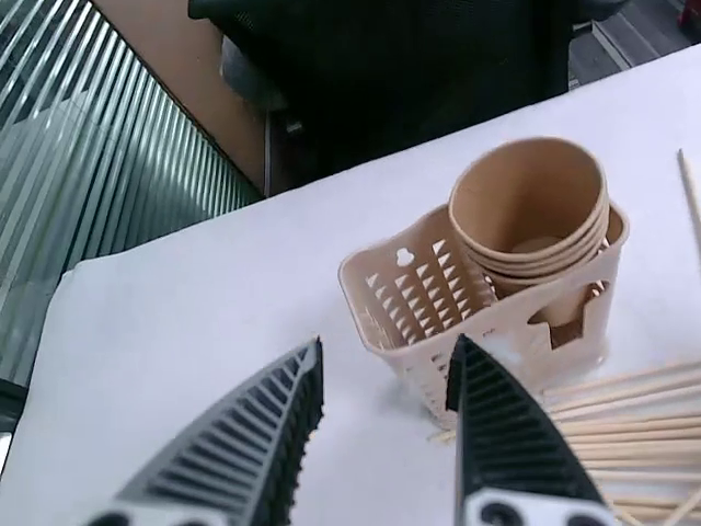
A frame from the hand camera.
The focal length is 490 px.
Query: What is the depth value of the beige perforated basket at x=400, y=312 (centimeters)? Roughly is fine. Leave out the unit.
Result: 34
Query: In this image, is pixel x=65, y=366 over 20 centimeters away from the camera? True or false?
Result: True
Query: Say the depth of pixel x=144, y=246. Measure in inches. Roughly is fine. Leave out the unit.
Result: 24
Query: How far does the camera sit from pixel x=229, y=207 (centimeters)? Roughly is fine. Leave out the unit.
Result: 111
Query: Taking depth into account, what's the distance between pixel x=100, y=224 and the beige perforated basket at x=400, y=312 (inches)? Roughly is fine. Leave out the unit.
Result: 24
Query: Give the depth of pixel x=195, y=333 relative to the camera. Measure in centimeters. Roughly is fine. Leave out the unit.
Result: 51
